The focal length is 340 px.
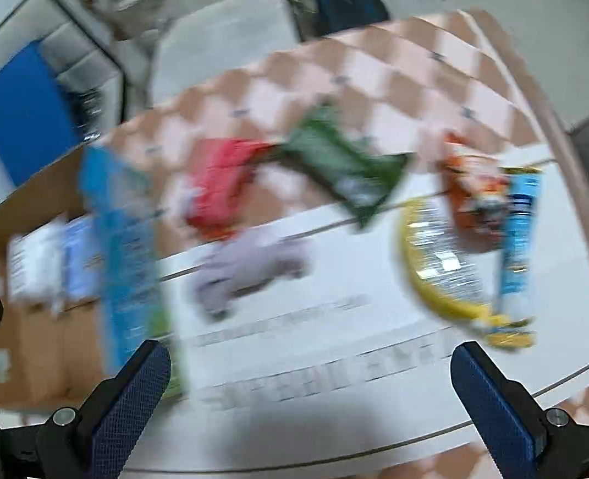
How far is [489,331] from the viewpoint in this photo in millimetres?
267

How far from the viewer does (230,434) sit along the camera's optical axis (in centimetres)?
30.7

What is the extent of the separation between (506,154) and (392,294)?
189mm

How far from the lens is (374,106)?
33.3 centimetres

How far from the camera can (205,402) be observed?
0.318 meters

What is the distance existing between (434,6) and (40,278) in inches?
63.29

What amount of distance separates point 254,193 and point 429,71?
23.9 cm

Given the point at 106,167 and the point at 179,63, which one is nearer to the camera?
the point at 106,167

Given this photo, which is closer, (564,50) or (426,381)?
(426,381)

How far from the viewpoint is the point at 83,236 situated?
339 millimetres

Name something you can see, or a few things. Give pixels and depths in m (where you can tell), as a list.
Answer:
- blue-green pack [125,258]: 0.287 m
- white mat [312,396]: 0.297 m
- blue box [21,115]

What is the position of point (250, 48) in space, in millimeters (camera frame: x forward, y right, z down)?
(753, -115, -481)

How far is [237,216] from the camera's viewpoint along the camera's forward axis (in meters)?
0.342

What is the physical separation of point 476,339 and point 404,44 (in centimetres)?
33.4

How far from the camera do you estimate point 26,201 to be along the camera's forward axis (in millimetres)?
319

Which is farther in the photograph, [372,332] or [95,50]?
[95,50]

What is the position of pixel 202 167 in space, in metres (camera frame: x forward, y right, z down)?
(0.327, -0.093, -0.072)

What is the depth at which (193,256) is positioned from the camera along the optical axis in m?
0.348
